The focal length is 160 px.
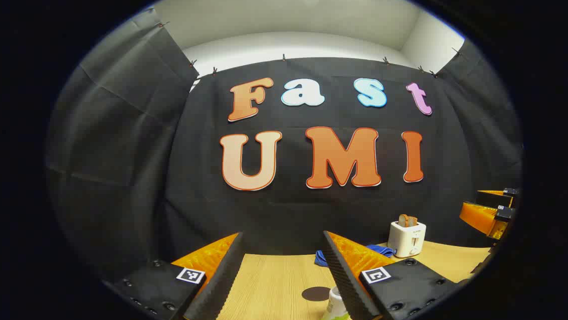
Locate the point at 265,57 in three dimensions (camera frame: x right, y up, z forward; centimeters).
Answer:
(-13.9, 93.1, 103.8)

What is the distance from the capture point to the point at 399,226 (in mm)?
507

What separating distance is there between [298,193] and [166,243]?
2.531 ft

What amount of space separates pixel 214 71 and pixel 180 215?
119.2cm

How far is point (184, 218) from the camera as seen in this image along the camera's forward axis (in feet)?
2.184

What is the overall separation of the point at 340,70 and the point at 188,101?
3.444 ft

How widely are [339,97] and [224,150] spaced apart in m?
0.695

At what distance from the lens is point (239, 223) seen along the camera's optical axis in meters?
0.668

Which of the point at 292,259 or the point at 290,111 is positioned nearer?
the point at 292,259

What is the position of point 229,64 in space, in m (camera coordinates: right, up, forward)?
(-0.437, 0.890, 1.047)

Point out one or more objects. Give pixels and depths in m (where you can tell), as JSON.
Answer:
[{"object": "wooden table", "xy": [272, 303]}, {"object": "white toaster", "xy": [407, 238], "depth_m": 0.421}, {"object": "blue cloth", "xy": [321, 257]}, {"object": "small water bottle", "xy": [332, 310]}, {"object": "dark round coaster", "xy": [314, 294]}]

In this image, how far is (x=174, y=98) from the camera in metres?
0.793

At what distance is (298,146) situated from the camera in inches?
28.50

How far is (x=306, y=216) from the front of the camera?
65.9 centimetres

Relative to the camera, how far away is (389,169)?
663mm

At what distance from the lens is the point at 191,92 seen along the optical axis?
0.929 m

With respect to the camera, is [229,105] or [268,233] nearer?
[268,233]
